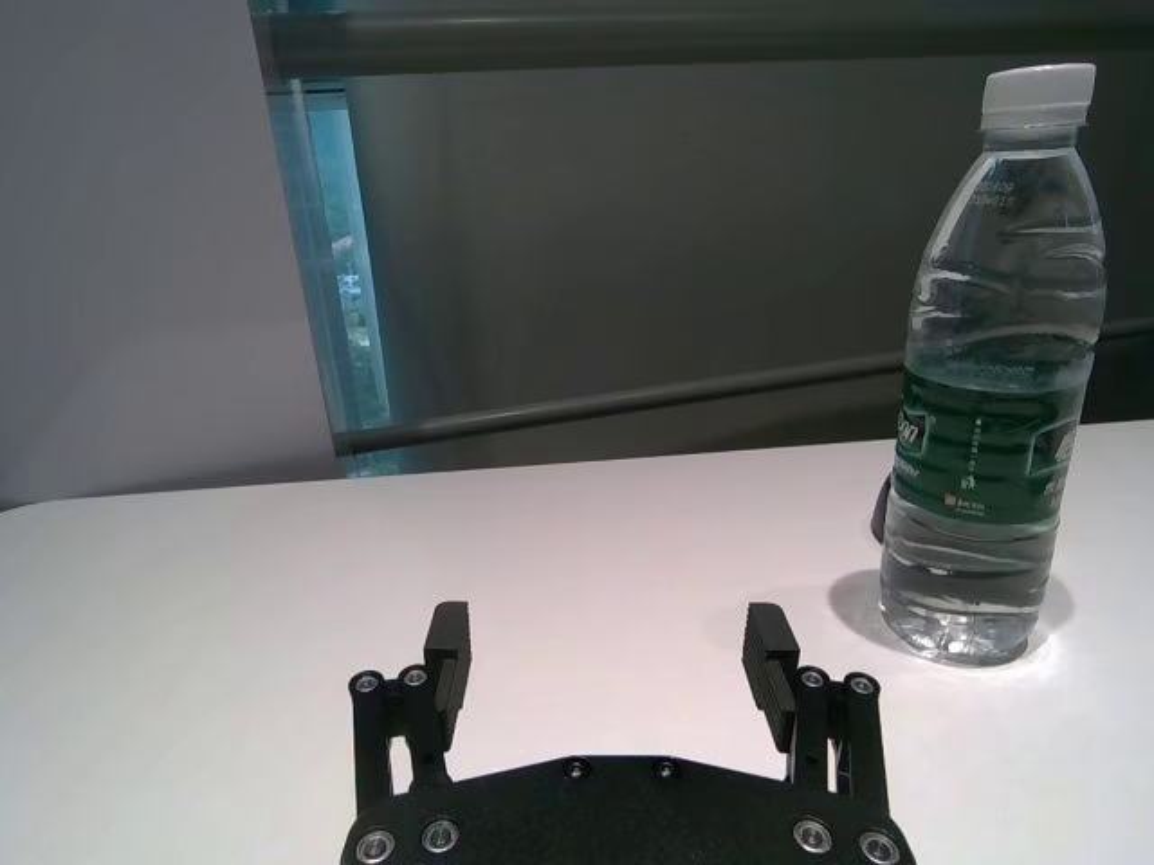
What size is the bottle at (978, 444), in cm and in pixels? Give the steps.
Physical size ~ 22.0 cm
Opposite edges: (934, 659), (1057, 66)
Apparent size = sqrt((1057 - 934)**2 + (659 - 66)**2) = 606 px
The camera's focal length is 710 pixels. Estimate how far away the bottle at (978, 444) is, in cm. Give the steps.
Depth = focal length * physical size / apparent size = 710 * 22.0 / 606 = 25.8 cm
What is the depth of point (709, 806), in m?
0.10
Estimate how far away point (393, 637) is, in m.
0.33
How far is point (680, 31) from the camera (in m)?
0.62
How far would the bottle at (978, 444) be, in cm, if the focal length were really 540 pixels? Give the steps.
Depth = focal length * physical size / apparent size = 540 * 22.0 / 606 = 19.6 cm
